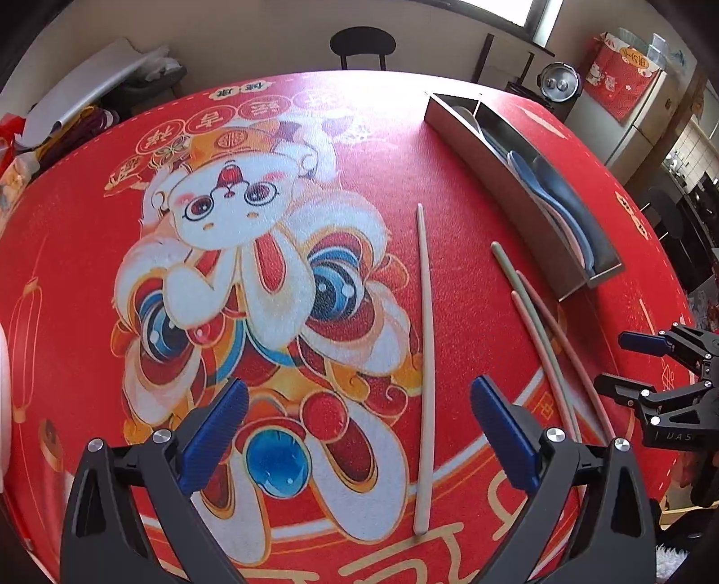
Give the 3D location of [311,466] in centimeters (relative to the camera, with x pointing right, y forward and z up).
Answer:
(-2.4, 12.4, -8.6)

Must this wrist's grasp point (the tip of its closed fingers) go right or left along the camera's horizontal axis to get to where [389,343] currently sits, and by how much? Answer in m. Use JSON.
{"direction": "right", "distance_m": 0.019}

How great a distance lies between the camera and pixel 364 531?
0.356ft

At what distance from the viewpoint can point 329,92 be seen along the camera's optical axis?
0.306 meters

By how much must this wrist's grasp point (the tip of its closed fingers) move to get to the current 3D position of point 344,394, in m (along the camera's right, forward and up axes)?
(-0.007, 0.013, -0.017)

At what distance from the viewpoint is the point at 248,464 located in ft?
0.391

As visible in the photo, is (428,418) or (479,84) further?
(479,84)

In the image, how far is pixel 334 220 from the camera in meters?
0.196

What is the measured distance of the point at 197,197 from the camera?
0.196 meters

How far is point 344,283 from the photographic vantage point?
0.173m

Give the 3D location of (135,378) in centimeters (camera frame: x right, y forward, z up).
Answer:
(-14.0, 12.8, -5.0)

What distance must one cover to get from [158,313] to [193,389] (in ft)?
0.193

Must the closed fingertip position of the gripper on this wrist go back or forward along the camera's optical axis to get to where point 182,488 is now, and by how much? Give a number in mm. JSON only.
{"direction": "back", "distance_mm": 79}

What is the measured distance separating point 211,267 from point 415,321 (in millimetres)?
139

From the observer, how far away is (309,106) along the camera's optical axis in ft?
0.923

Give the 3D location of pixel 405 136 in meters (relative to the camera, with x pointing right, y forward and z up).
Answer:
(0.053, 0.264, 0.179)

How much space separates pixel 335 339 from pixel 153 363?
0.383 feet

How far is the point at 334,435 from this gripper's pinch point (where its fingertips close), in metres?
0.039

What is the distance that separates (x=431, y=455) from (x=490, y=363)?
0.070 meters

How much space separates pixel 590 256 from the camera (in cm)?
19.1

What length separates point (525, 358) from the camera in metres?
0.163

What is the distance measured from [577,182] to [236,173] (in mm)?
460

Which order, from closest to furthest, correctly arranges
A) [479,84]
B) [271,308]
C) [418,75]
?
[271,308]
[418,75]
[479,84]

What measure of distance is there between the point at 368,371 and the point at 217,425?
8.7 cm

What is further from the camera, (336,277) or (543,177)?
(543,177)

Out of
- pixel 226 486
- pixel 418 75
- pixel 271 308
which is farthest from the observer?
pixel 418 75
